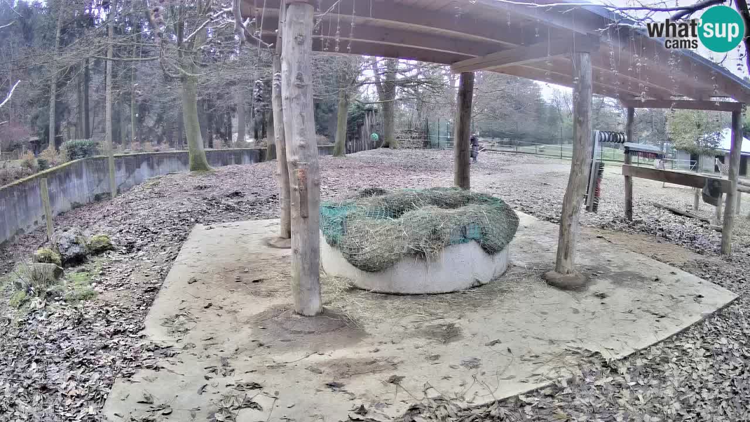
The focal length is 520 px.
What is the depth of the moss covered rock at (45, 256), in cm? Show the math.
Edges: (32, 256), (61, 261)
Actual size ≈ 35.4 cm
Size in the image = √((61 - 32)² + (261 - 256)²) = 29 px
Depth = focal length × actual size / size in the image = 520 × 35.4 / 29 = 634.8 cm
